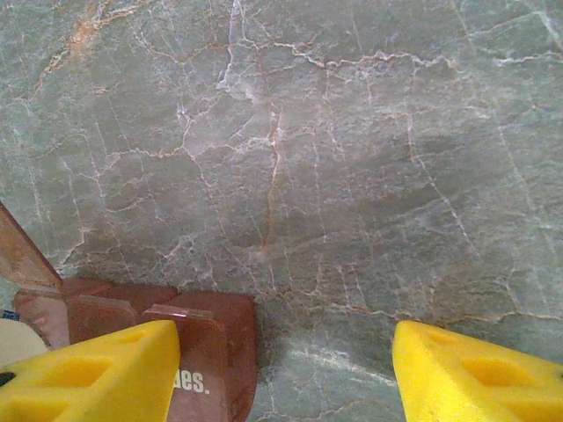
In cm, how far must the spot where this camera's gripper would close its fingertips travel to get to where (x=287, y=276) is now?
1.9

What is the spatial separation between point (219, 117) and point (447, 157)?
68 millimetres

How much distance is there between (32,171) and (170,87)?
7.5 centimetres

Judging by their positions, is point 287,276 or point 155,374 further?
point 287,276

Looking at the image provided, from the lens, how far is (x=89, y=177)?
13.0cm

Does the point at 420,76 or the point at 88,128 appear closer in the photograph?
the point at 420,76

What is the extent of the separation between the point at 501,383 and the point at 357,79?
79 millimetres

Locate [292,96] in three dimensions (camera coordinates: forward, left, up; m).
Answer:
(0.100, -0.002, 0.033)

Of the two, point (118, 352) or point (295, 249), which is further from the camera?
point (295, 249)

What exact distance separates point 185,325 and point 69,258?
76 millimetres

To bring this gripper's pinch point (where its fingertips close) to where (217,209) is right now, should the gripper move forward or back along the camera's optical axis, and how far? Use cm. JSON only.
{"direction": "forward", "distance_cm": 1.9}

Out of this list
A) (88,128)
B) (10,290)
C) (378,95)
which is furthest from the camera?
(10,290)

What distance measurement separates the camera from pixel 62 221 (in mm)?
137

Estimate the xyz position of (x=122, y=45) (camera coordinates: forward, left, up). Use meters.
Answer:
(0.119, 0.057, 0.057)

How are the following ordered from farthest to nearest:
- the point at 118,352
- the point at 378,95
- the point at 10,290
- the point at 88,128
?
the point at 10,290 > the point at 88,128 > the point at 378,95 > the point at 118,352

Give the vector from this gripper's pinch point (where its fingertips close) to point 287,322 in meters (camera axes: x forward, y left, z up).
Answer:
(0.014, 0.000, -0.001)

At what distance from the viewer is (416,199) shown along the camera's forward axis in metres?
0.091

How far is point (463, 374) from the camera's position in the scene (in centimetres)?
6.4

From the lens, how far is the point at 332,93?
0.096 meters

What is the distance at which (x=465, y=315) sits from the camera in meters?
0.090

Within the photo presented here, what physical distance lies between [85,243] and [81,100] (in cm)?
5.5

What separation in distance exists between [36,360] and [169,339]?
2.8 centimetres

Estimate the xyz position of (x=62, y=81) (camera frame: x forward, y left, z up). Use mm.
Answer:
(130, 85, 48)

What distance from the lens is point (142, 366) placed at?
0.072m

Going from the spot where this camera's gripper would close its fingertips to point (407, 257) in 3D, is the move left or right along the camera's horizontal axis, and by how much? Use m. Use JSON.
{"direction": "right", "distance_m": 0.033}

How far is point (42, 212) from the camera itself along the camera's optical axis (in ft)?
0.461

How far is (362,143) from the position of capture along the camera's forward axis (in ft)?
0.311
